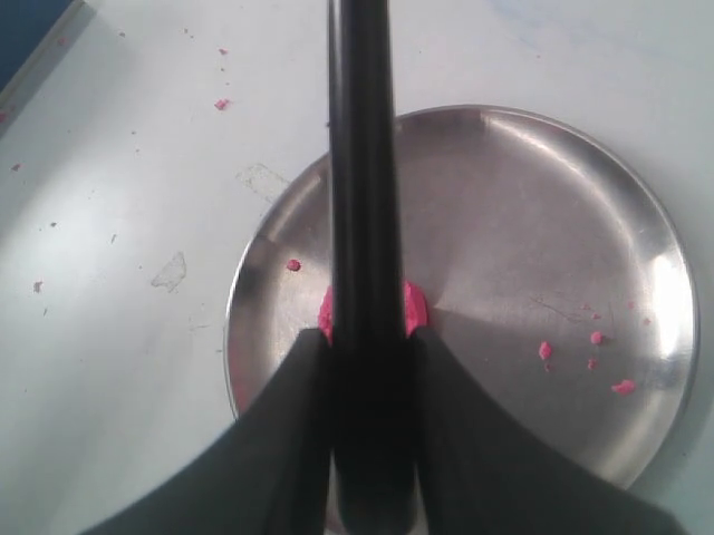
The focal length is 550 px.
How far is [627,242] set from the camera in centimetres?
29.2

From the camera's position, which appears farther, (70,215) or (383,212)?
(70,215)

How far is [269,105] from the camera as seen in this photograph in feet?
1.443

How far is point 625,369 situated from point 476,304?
7.9cm

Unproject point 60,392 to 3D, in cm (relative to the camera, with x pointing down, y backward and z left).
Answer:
(10.6, -39.5, 21.0)

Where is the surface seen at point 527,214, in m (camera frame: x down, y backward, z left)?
(-0.017, -0.319, -0.099)

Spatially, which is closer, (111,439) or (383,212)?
(383,212)

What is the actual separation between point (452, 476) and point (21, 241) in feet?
1.688

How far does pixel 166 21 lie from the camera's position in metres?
0.539

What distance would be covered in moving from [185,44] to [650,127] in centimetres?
39.8

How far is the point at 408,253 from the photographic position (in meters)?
0.336

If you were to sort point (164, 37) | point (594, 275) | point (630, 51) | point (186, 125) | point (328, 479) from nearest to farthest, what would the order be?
point (328, 479) < point (594, 275) < point (630, 51) < point (186, 125) < point (164, 37)

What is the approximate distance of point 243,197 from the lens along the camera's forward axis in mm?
409

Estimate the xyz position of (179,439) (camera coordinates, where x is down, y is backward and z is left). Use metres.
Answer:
(0.122, -0.345, 0.110)

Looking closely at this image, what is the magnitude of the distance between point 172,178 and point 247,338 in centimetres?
17.5

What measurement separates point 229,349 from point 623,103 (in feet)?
0.914

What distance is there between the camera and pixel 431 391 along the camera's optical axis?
0.087 m

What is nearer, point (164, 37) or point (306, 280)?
point (306, 280)

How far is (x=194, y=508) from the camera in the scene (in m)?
0.061

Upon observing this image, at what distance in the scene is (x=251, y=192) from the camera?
1.341 feet

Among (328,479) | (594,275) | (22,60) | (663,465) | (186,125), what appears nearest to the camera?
(328,479)

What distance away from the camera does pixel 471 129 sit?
0.354m

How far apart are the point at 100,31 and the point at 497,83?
428 mm
